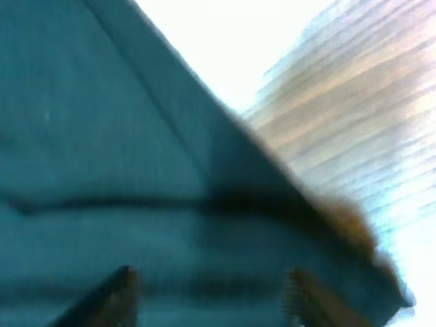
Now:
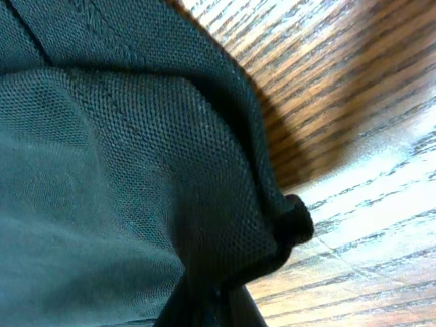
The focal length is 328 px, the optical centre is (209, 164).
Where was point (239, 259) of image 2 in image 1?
moved
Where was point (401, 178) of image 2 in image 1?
out of view
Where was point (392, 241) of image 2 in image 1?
out of view
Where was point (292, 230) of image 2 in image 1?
out of view
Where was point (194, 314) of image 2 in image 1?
on the gripper
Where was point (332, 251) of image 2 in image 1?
out of view
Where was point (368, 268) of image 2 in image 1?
out of view
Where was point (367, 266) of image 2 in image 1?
out of view
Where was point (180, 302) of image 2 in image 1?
on the gripper
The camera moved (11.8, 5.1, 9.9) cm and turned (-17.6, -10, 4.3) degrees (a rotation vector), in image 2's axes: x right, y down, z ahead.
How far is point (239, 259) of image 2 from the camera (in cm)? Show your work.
Match in image 1: it moved, so can't triangulate
Estimated depth: about 8.3 cm
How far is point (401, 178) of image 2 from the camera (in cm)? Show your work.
Match in image 1: out of view, so can't triangulate
Estimated depth: about 7.5 cm
